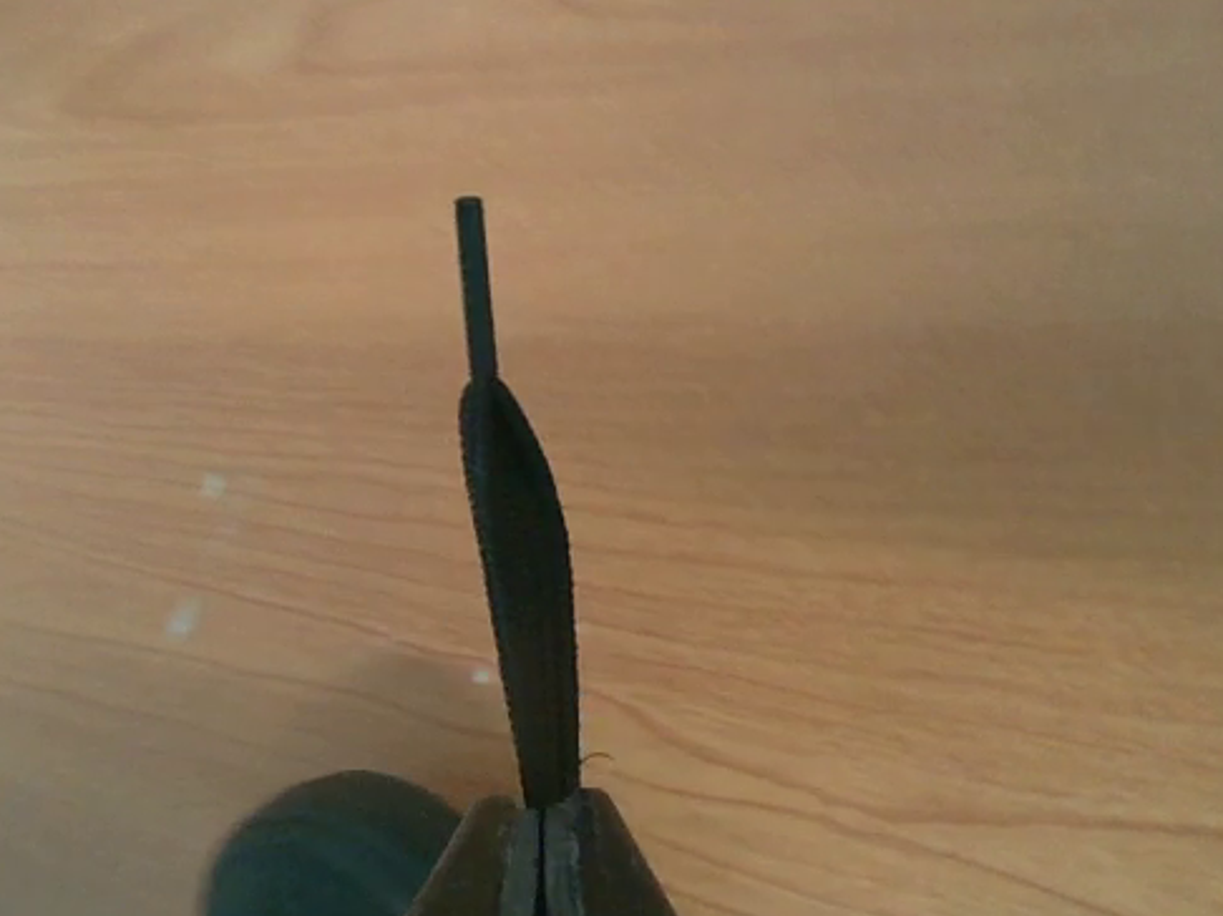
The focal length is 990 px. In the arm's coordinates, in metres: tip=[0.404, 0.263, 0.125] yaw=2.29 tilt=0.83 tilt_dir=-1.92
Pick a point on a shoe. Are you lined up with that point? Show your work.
Shoe: at (313, 884)
Spot straight below the gripper: (812, 800)
Offset right in the image ≈ -0.083 m
Offset up in the image ≈ -0.016 m
Image right, in the arm's axes = (cos(yaw), sin(yaw)) = (cos(2.29), sin(2.29)) = (-0.659, 0.752)
Image up, in the arm's axes = (-sin(yaw), cos(yaw)) = (-0.752, -0.659)
Move = offset right × image right + offset up × image up = -0.083 × (-0.659, 0.752) + (-0.016) × (-0.752, -0.659) = (0.067, -0.052) m
Goal = tip + move = (0.404, 0.263) + (0.067, -0.052) = (0.471, 0.211) m
Length of the move = √(0.067² + (-0.052)²) = 0.085 m
Lined up (within 0.02 m)? 0.085 ≥ 0.02, so no
